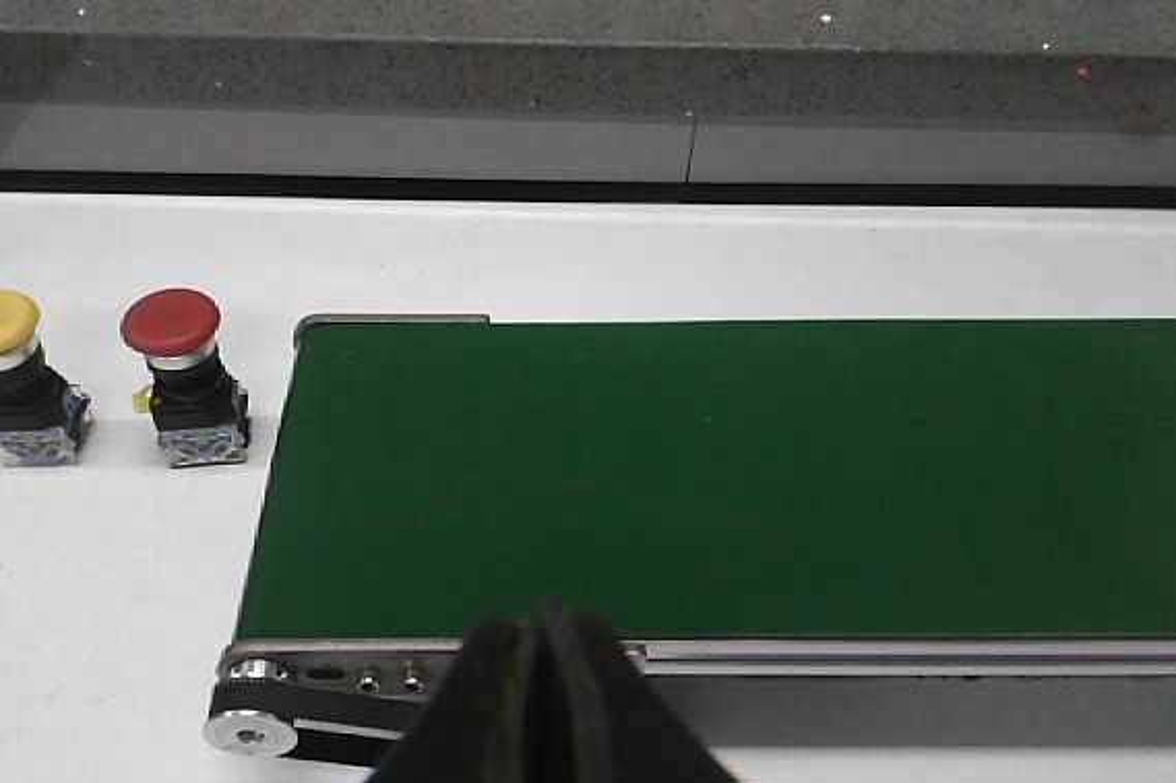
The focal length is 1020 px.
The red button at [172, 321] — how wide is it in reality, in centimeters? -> Roughly 3.7 cm.
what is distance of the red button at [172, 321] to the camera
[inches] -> Close to 16.1 in.
